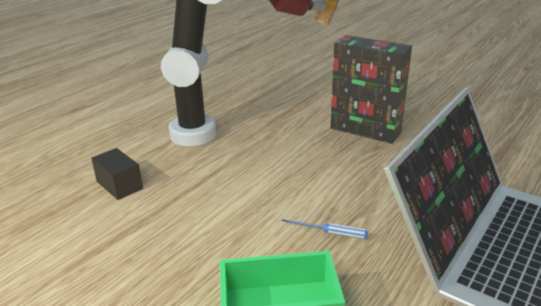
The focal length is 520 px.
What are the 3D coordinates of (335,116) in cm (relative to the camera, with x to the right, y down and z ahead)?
(14.7, -8.3, 117.3)

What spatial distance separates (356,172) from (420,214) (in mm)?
303

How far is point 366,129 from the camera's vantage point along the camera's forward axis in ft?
3.760

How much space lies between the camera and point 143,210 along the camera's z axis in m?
0.940

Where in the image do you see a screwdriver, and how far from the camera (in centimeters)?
(339, 229), 86.1 centimeters

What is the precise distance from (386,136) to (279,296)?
1.670 ft

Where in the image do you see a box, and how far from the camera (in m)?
(369, 87), 1.095 m

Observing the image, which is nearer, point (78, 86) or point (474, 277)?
point (474, 277)

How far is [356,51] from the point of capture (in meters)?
1.074

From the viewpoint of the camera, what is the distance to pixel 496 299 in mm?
726

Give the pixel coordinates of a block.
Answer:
(117, 173)

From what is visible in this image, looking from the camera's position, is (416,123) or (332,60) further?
(332,60)

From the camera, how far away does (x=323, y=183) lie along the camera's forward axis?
1.003m

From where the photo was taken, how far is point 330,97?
4.400ft

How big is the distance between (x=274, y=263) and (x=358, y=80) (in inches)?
19.98

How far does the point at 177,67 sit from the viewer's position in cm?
104.8

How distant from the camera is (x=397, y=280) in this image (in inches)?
30.61

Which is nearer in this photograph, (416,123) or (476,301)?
(476,301)

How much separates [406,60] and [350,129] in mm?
202

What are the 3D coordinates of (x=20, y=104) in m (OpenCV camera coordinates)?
(-0.648, -0.127, 1.345)

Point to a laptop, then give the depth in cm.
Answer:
(467, 213), 84.5 cm
